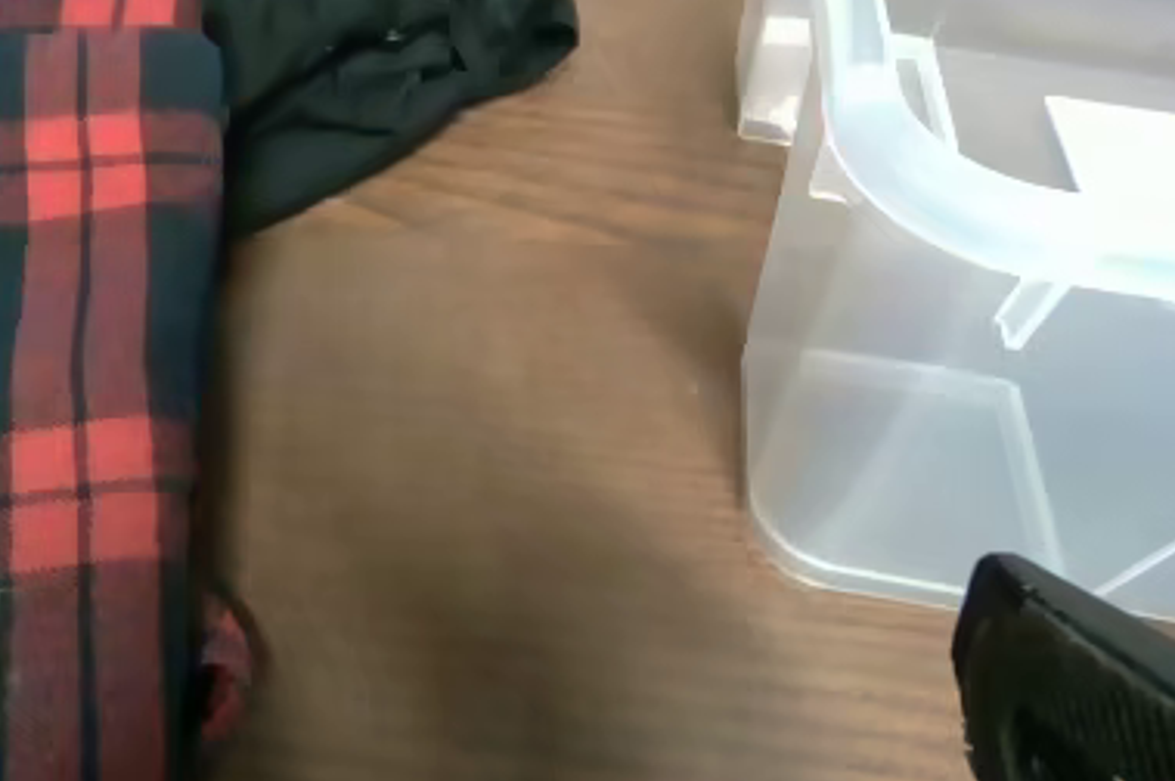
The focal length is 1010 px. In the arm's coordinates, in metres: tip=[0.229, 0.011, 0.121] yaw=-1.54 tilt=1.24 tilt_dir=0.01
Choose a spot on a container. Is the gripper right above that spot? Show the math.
Container: pixel (1092, 44)
Where the gripper would land: below the image
Error right in the image ~ 0.257 m
Error up in the image ~ 0.298 m
Image right, in the arm's axes = (cos(yaw), sin(yaw)) = (cos(-1.54), sin(-1.54)) = (0.031, -1.000)
Image up, in the arm's axes = (-sin(yaw), cos(yaw)) = (1.000, 0.031)
Move = error right * image right + error up * image up = 0.257 * (0.031, -1.000) + 0.298 * (1.000, 0.031) = (0.306, -0.248) m
Goal = tip + move = (0.229, 0.011) + (0.306, -0.248) = (0.535, -0.237) m
Distance to move = sqrt(0.306**2 + (-0.248)**2) = 0.394 m
Lined up (within 0.02 m)? 0.394 >= 0.02, so no
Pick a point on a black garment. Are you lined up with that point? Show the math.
Black garment: pixel (392, 7)
Where the gripper would land: below the image
Error right in the image ~ -0.017 m
Error up in the image ~ 0.255 m
Image right, in the arm's axes = (cos(yaw), sin(yaw)) = (cos(-1.54), sin(-1.54)) = (0.031, -1.000)
Image up, in the arm's axes = (-sin(yaw), cos(yaw)) = (1.000, 0.031)
Move = error right * image right + error up * image up = -0.017 * (0.031, -1.000) + 0.255 * (1.000, 0.031) = (0.254, 0.025) m
Goal = tip + move = (0.229, 0.011) + (0.254, 0.025) = (0.483, 0.036) m
Distance to move = sqrt(0.254**2 + 0.025**2) = 0.255 m
Lined up (within 0.02 m)? 0.255 >= 0.02, so no
